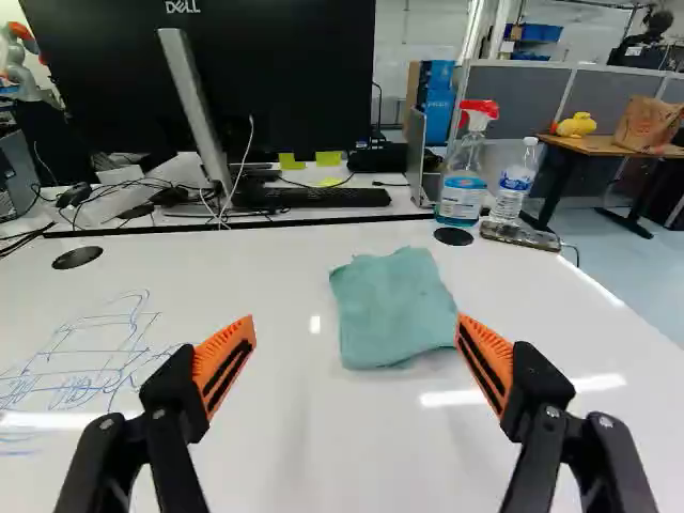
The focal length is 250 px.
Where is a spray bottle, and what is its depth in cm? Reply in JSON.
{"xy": [462, 195], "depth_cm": 59.4}
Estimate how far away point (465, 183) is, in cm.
58.1
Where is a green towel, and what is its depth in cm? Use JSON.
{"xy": [395, 304], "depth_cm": 38.9}
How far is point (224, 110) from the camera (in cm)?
60.1
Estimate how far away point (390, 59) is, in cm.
454.7
